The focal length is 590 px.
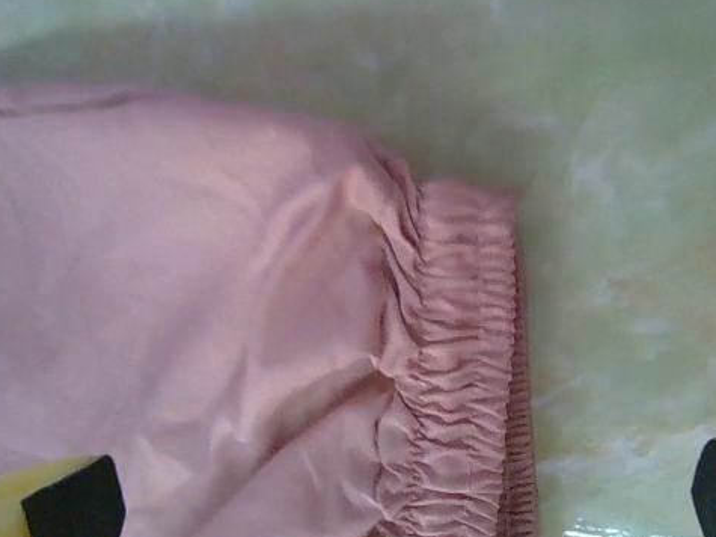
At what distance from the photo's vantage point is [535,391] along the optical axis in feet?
0.669

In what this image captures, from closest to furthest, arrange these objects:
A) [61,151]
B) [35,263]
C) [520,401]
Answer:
[520,401], [61,151], [35,263]

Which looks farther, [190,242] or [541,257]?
[190,242]

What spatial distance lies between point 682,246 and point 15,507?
0.177m

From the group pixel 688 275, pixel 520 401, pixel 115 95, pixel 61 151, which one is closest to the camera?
pixel 688 275

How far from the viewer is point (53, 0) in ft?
1.073

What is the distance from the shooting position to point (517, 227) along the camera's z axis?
202 mm

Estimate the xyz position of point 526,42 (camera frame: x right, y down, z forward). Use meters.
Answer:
(0.058, -0.077, 0.194)

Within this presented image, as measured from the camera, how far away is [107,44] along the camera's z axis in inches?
12.06

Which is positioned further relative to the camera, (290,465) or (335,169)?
(290,465)

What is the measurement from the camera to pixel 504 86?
200 mm

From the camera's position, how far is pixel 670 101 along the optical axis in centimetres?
17.2

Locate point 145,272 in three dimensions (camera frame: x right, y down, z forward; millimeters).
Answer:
(-91, 1, 258)

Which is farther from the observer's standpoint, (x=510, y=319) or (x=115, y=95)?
(x=115, y=95)

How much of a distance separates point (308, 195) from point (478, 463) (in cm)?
9.7

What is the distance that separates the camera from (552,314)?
198 mm

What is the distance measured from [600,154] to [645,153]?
0.045 feet

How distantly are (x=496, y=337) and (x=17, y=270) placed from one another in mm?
263

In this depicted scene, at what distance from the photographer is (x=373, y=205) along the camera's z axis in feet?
0.586

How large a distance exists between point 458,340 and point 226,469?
0.357 feet

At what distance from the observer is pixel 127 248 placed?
0.854 ft

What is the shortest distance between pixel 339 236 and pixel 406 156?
0.056 metres

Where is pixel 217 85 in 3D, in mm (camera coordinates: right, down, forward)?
(-64, -84, 269)
